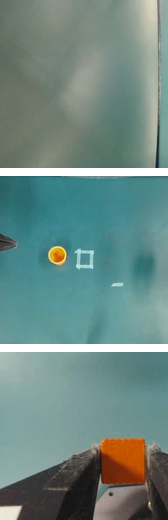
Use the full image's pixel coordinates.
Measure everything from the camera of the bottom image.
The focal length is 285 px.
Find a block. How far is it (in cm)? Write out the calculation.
Location: (123, 460)
Endpoints: (122, 438), (122, 484)
Size in the image = 484 − 438 = 46 px
Real size ≈ 2.5 cm
Distance from the camera = focal length × real size ÷ size in the image = 285 × 2.5 ÷ 46 = 15.5 cm
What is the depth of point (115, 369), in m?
0.325
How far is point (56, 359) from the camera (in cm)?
33.1
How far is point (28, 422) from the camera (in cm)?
33.4
